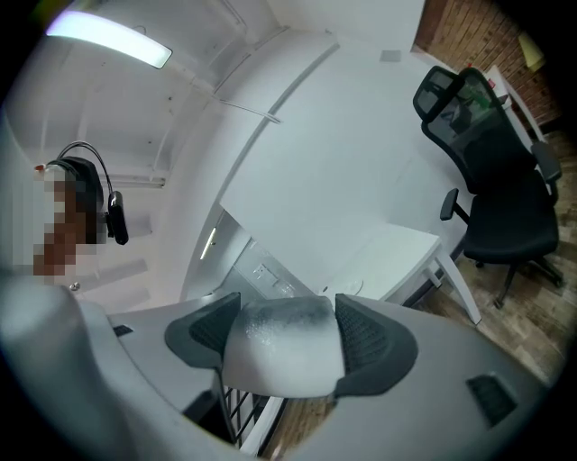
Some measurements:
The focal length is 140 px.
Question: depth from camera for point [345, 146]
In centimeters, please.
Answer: approximately 98.3 centimeters

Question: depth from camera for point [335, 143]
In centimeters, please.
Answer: approximately 100.7 centimeters

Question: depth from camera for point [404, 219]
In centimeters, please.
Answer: approximately 89.9 centimeters

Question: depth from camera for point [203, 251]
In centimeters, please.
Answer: approximately 196.0 centimeters

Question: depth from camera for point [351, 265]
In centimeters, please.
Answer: approximately 100.0 centimeters

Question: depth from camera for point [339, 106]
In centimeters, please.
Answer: approximately 93.2 centimeters

